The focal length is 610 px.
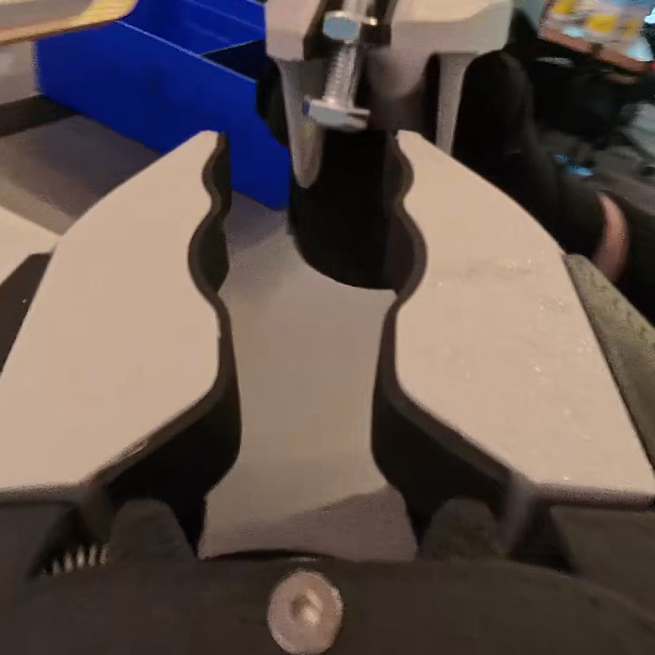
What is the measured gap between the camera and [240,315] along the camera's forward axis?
0.388 m

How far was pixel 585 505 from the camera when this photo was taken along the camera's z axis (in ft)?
0.221

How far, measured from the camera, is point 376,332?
41.3 centimetres

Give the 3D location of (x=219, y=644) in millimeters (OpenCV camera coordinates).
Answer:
(-8, 23, 54)

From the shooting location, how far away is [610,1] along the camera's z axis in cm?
150.9

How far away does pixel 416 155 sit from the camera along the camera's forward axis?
110 mm

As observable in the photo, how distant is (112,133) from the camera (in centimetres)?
50.7

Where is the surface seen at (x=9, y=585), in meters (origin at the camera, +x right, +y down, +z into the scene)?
(-0.028, 0.021, 0.060)

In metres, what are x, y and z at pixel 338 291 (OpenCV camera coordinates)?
(0.008, -0.032, 0.434)

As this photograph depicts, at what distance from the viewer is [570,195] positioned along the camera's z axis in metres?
0.257

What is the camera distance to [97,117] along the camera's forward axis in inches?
20.00

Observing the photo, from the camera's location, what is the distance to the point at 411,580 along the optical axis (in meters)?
0.057
